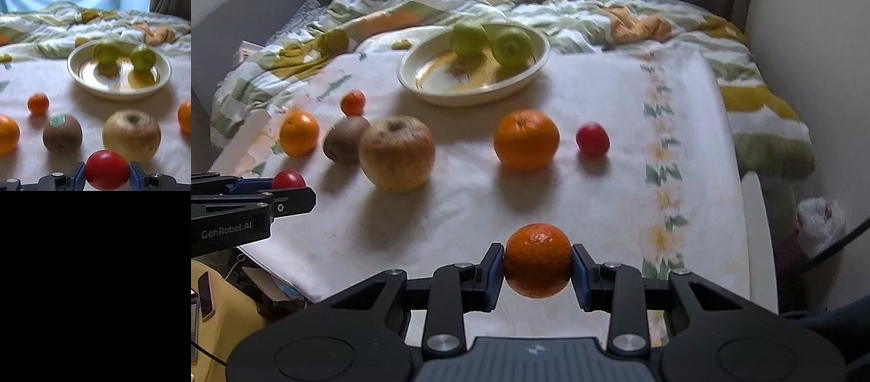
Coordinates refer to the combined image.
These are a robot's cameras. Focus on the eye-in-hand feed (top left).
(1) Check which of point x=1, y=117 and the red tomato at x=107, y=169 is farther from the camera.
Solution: point x=1, y=117
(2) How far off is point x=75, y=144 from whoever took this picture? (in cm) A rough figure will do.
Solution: 26 cm
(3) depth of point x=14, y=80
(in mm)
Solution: 407 mm
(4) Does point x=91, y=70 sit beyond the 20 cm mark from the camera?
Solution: yes
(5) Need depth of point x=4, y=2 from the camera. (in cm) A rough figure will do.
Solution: 146 cm
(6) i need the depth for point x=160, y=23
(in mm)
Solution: 1148 mm
